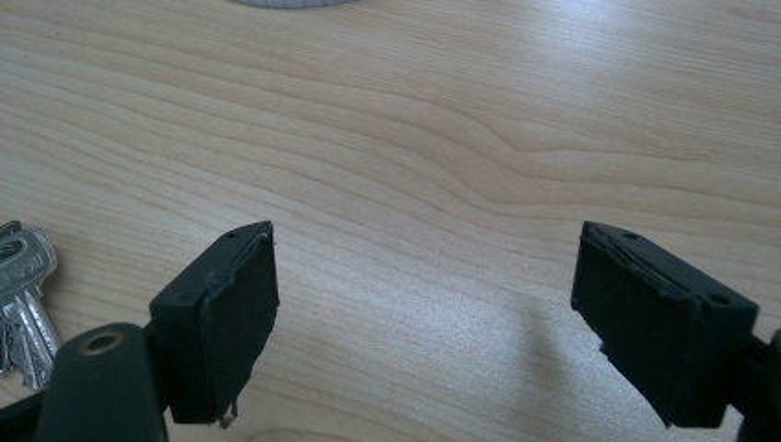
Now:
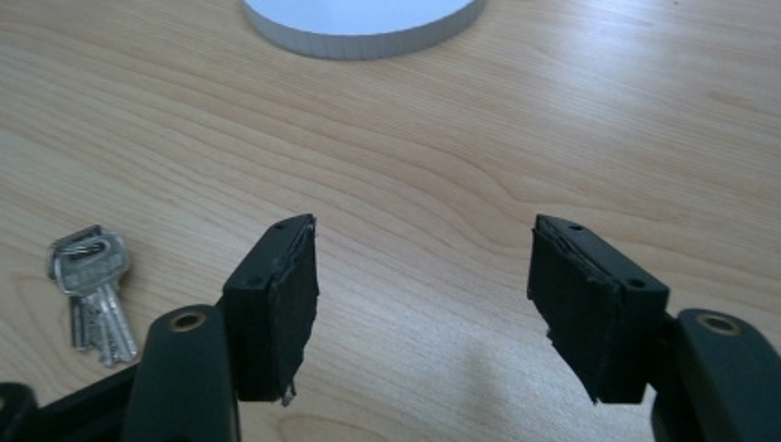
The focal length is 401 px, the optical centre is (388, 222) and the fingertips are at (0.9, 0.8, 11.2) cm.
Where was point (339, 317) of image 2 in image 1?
[315, 306]
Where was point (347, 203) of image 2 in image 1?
[316, 170]
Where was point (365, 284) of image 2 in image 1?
[343, 264]
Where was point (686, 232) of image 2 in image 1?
[719, 171]
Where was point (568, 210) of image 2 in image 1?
[578, 157]
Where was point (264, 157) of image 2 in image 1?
[216, 125]
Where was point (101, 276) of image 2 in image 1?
[19, 282]
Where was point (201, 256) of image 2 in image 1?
[146, 247]
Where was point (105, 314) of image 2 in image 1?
[27, 326]
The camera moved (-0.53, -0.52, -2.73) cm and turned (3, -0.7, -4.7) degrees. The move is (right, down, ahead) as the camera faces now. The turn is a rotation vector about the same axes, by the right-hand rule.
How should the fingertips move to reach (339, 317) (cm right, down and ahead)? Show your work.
Match in image 1: (315, 306)
Lens distortion: small
Without the rotation = (315, 306) rotated by (-3, 0.7, 4.7) degrees = (312, 322)
Disparity in x = 312 - 339 = -27 px
Pixels from centre = 312 - 388 = -76 px
Depth = (focal length · move right - pixels from centre · move ahead) / disparity = (401 · (-0.53) - (-76) · (-2.73)) / (-27) = (-212.53 - 207.48) / (-27) = -420.01 / (-27) = 15.6 cm
Right of the camera = (x - centre x) · depth / focal length = (339 - 388) · 15.6 / 401 = -1.9 cm
Down from the camera = (y - centre y) · depth / focal length = (317 - 222) · 15.6 / 401 = 3.7 cm
From the fingertips = (right, down, depth) - fingertips = (-1.9, 3.7, 15.6) - (0.9, 0.8, 11.2) = (-2.8, 2.9, 4.4) cm
Would closing now pinch that exact spot? no
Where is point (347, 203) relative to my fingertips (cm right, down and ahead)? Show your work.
Match in image 1: (316, 170)
Lens distortion: small
Without the rotation = (316, 170) rotated by (-3, 0.7, 4.7) degrees = (325, 186)
Disparity in x = 325 - 347 = -22 px
Pixels from centre = 325 - 388 = -63 px
Depth = (focal length · move right - pixels from centre · move ahead) / disparity = (401 · (-0.53) - (-63) · (-2.73)) / (-22) = (-212.53 - 171.99) / (-22) = -384.52 / (-22) = 17.5 cm
Right of the camera = (x - centre x) · depth / focal length = (347 - 388) · 17.5 / 401 = -1.8 cm
Down from the camera = (y - centre y) · depth / focal length = (203 - 222) · 17.5 / 401 = -0.8 cm
From the fingertips = (right, down, depth) - fingertips = (-1.8, -0.8, 17.5) - (0.9, 0.8, 11.2) = (-2.7, -1.6, 6.3) cm
Would closing now pinch that exact spot? no
